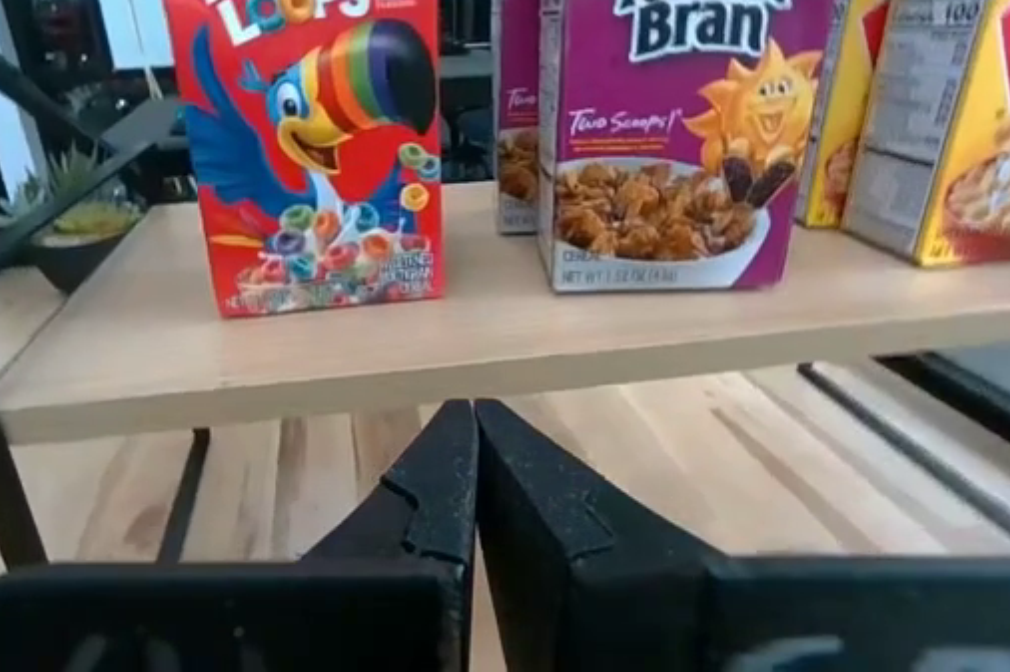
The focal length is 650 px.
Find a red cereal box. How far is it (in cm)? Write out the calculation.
Location: (300, 26)
Edge pixels: (188, 135), (437, 127)
Size in the image = √((437 − 188)² + (135 − 127)²) = 249 px
Physical size ≈ 7.2 cm
Depth = focal length × physical size / size in the image = 650 × 7.2 / 249 = 18.8 cm
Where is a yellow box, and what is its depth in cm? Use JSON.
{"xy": [949, 174], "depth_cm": 20.8}
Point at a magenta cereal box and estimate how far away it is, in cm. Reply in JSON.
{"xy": [681, 40], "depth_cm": 18.0}
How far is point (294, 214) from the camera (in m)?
0.197
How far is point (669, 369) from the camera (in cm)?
18.6
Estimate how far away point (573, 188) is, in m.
0.198
